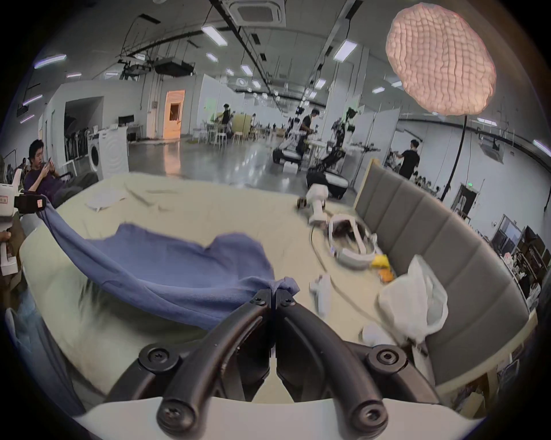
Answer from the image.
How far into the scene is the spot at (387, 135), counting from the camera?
approximately 1.935 m
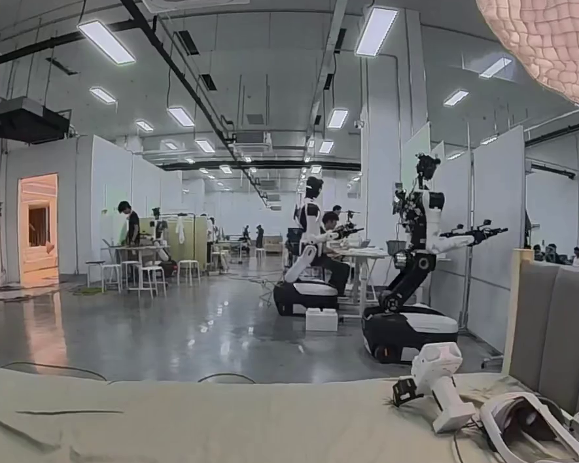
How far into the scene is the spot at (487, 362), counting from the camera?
approximately 2.366 m
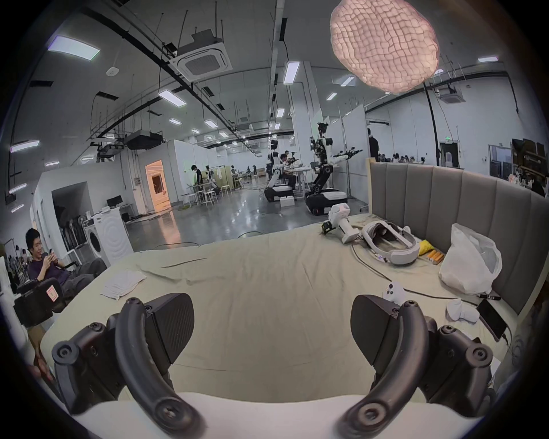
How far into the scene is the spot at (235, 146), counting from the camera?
approximately 6.393 m
